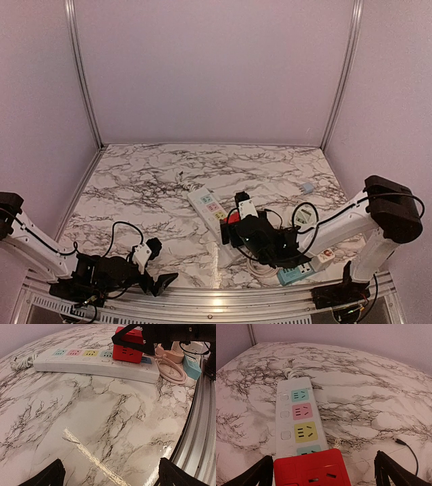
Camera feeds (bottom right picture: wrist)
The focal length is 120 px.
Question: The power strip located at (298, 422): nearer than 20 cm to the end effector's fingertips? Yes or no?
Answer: Yes

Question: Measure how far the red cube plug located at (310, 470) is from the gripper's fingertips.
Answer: 1.4 cm

